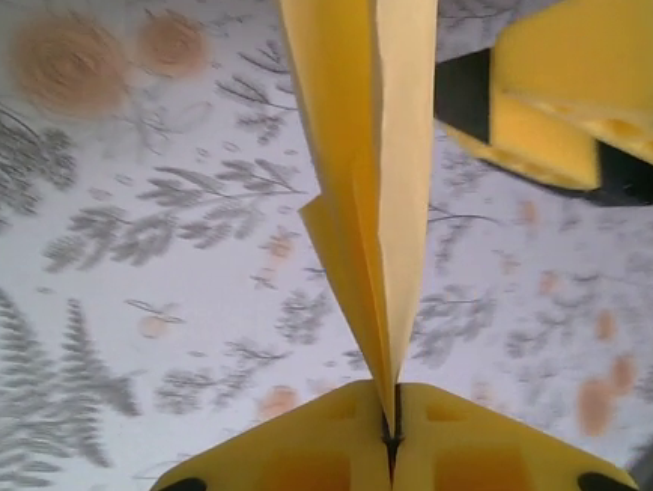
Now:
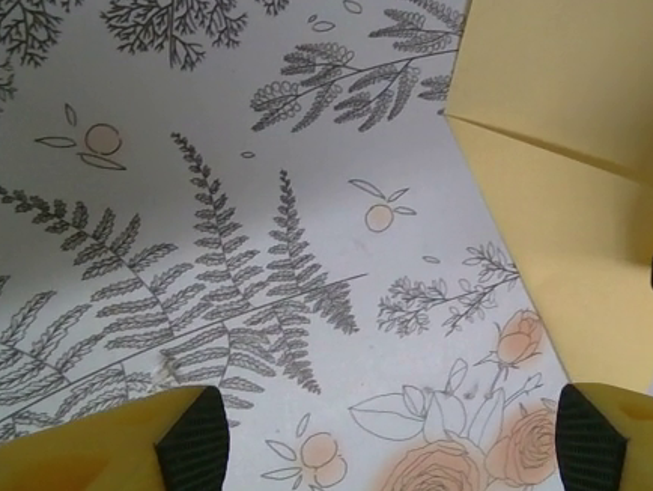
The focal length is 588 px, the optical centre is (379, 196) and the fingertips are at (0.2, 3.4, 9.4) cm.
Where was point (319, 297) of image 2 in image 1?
[105, 390]
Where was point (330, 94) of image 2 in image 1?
[107, 241]
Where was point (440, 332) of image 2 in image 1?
[208, 409]
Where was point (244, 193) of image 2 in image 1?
[40, 317]
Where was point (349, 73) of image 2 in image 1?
[122, 225]
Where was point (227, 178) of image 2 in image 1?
[26, 308]
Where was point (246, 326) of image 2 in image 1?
[41, 419]
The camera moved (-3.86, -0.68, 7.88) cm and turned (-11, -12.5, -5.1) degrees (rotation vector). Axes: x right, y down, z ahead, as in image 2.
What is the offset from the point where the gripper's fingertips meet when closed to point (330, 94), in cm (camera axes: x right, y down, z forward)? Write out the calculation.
Same point in image 1: (107, 241)
Lens distortion: small
Corrected for the turn = (107, 241) rotated by (11, 12.5, 5.1) degrees = (252, 111)
Disparity in x = 252 - 330 = -78 px
Pixels from centre = 252 - 379 = -127 px
Depth = (focal length · move right - pixels from centre · move ahead) / disparity = (588 · (-3.86) - (-127) · 7.88) / (-78) = (-2269.68 - (-1000.76)) / (-78) = -1268.92 / (-78) = 16.3 cm
Right of the camera = (x - centre x) · depth / focal length = (330 - 379) · 16.3 / 588 = -1.4 cm
Down from the camera = (y - centre y) · depth / focal length = (94 - 196) · 16.3 / 588 = -2.8 cm
From the fingertips = (right, down, depth) - fingertips = (-1.4, -2.8, 16.3) - (0.2, 3.4, 9.4) = (-1.6, -6.2, 6.9) cm
Between the fingers? no
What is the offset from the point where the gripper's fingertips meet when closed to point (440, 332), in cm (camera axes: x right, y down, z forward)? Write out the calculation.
Same point in image 1: (208, 409)
Lens distortion: small
Corrected for the turn = (208, 409) rotated by (11, 12.5, 5.1) degrees = (334, 273)
Disparity in x = 334 - 440 = -106 px
Pixels from centre = 334 - 379 = -45 px
Depth = (focal length · move right - pixels from centre · move ahead) / disparity = (588 · (-3.86) - (-45) · 7.88) / (-106) = (-2269.68 - (-354.6)) / (-106) = -1915.08 / (-106) = 18.1 cm
Right of the camera = (x - centre x) · depth / focal length = (440 - 379) · 18.1 / 588 = 1.9 cm
Down from the camera = (y - centre y) · depth / focal length = (332 - 196) · 18.1 / 588 = 4.2 cm
From the fingertips = (right, down, depth) - fingertips = (1.9, 4.2, 18.1) - (0.2, 3.4, 9.4) = (1.7, 0.8, 8.7) cm
Between the fingers? no
